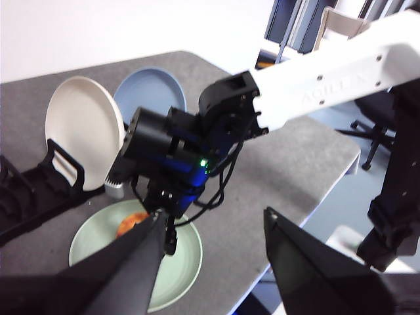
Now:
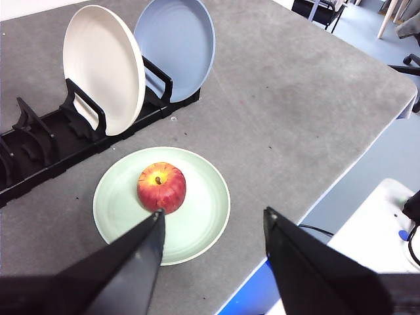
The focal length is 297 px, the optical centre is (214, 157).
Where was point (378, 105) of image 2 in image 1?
[328, 162]
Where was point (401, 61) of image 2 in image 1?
[349, 125]
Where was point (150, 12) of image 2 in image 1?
[129, 83]
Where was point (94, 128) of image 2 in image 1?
[72, 184]
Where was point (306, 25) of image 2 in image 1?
hidden
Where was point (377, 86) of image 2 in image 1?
[325, 147]
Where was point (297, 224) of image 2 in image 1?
[265, 269]
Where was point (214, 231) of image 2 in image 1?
[188, 279]
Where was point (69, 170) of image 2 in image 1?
[44, 225]
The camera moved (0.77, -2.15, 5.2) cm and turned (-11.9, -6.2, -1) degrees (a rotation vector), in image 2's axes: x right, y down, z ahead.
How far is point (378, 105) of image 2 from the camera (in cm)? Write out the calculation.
In image 1: (328, 162)
Lens distortion: small
With the camera's turn undone = (328, 162) rotated by (11.9, 6.2, 1) degrees = (370, 101)
Parallax in x = 370 − 378 = -8 px, too small to triangulate
Depth ≈ 71.0 cm
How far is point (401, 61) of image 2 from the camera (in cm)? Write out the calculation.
In image 1: (349, 125)
Lens distortion: small
With the camera's turn undone = (349, 125) rotated by (11.9, 6.2, 1) degrees = (399, 59)
Parallax in x = 399 − 401 = -2 px, too small to triangulate
Depth ≈ 242.0 cm
